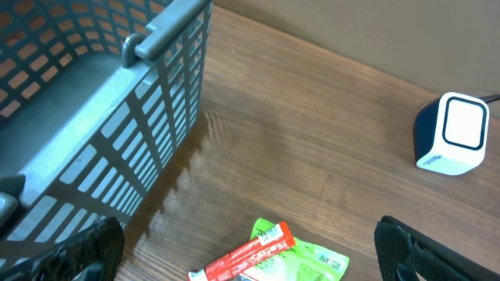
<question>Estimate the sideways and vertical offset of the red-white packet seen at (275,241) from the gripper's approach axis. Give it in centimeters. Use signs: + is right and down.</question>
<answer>(+3.3, +19.6)</answer>
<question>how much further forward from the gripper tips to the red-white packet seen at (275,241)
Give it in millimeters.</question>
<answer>173</answer>
